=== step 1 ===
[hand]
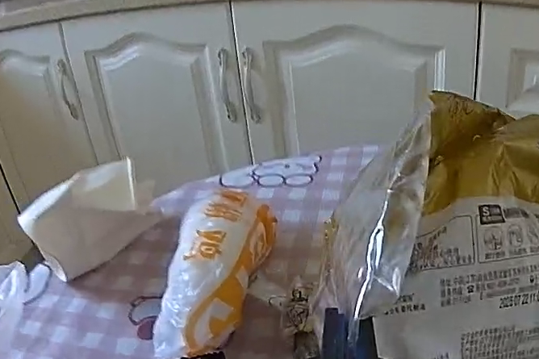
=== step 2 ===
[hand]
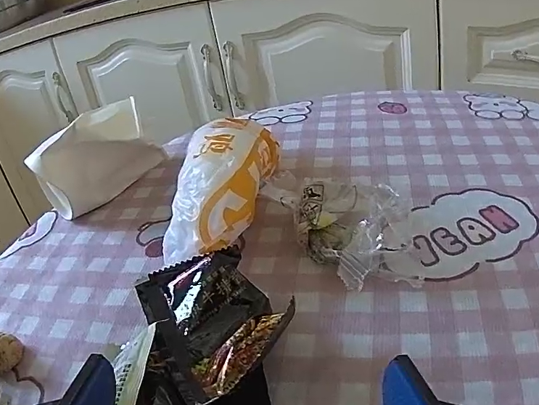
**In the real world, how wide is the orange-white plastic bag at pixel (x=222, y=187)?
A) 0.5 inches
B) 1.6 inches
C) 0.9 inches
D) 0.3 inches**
B

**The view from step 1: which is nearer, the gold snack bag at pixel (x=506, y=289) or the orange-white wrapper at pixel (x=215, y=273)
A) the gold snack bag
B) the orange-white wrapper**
A

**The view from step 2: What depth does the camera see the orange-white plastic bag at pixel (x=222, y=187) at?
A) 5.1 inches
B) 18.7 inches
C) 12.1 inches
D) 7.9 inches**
D

